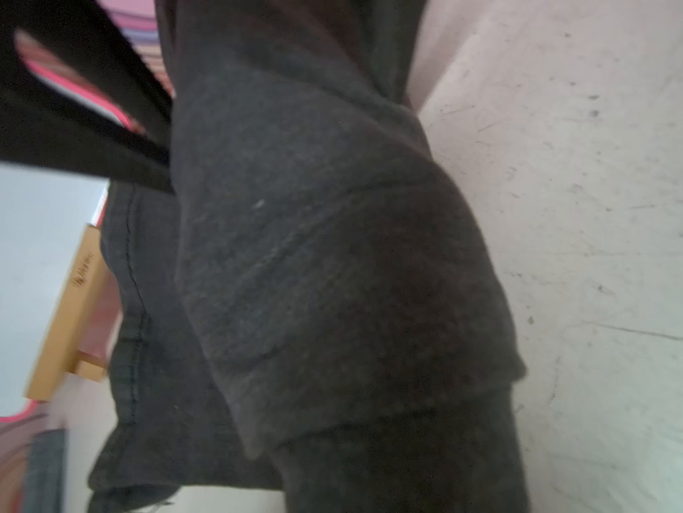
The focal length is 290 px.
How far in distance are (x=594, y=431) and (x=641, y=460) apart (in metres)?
0.011

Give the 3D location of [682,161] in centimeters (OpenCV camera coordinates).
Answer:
(10.4, -2.7, 7.8)

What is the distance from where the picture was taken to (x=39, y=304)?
1.048 feet

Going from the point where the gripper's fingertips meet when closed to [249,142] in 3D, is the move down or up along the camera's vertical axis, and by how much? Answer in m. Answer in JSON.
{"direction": "up", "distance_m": 0.072}

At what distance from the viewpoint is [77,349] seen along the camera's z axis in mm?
357

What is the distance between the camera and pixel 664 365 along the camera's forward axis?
0.074 meters

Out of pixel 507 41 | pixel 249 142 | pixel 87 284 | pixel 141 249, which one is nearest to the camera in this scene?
pixel 249 142

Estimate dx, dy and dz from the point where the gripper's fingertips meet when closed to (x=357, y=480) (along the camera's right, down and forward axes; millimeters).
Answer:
(-5, -12, -45)

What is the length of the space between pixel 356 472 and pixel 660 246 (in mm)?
104

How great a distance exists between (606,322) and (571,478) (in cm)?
4.6

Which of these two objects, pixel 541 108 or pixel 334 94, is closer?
pixel 334 94

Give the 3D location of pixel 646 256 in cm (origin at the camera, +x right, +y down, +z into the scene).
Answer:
(9.3, 0.0, 8.0)

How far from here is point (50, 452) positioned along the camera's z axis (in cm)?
41.1

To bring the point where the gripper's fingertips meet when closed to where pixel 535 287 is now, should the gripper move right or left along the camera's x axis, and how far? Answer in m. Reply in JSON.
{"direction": "right", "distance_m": 0.061}

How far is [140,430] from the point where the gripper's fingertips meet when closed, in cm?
15.8

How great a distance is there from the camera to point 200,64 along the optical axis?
70 millimetres

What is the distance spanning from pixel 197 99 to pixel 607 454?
0.143 meters

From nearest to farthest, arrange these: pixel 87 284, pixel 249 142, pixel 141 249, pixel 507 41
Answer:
1. pixel 249 142
2. pixel 507 41
3. pixel 141 249
4. pixel 87 284

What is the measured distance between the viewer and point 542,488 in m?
0.087

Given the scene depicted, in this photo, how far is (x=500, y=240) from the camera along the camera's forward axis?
4.20 inches

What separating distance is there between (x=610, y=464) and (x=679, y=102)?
0.347ft

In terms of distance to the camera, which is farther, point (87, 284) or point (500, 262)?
point (87, 284)

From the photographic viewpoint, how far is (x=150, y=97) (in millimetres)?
82

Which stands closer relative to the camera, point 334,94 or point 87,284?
point 334,94

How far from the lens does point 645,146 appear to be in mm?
84

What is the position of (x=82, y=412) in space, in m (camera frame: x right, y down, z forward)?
(-0.319, 0.181, 0.385)
